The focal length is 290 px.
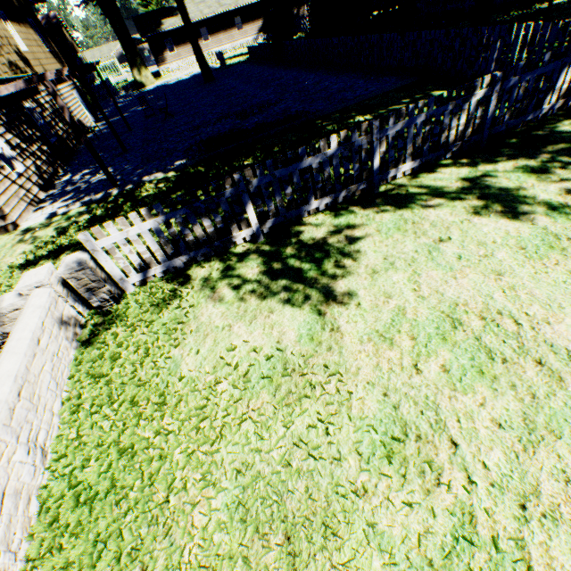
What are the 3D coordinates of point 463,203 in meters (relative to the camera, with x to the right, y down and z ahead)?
(2.99, -1.37, 4.79)

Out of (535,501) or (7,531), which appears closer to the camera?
(535,501)

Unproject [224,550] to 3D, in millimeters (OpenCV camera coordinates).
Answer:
(-500, 2164, 2336)

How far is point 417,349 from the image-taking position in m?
3.17

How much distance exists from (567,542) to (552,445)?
64cm

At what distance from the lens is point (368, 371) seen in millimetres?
3121

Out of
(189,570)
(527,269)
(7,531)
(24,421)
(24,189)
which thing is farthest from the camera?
(24,189)

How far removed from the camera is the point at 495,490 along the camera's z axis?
2.21 metres

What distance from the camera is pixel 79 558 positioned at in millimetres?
2467

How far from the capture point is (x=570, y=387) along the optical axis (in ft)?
8.46

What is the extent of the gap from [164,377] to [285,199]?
4378mm

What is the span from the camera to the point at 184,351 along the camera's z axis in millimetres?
3916

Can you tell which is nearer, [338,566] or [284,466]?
[338,566]

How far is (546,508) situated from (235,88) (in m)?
22.4

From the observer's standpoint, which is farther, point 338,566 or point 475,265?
point 475,265

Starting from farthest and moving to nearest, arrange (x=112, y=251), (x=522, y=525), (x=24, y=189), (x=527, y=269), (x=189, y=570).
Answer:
(x=24, y=189) > (x=112, y=251) > (x=527, y=269) > (x=189, y=570) > (x=522, y=525)

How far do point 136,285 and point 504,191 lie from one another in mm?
6569

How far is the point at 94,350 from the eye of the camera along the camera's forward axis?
14.2 feet

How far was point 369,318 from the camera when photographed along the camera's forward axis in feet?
11.8

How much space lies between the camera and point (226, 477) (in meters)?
2.65

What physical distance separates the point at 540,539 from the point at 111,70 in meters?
103

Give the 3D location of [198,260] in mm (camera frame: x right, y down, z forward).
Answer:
(-1648, -465, 5410)

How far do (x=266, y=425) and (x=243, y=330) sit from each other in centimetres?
134
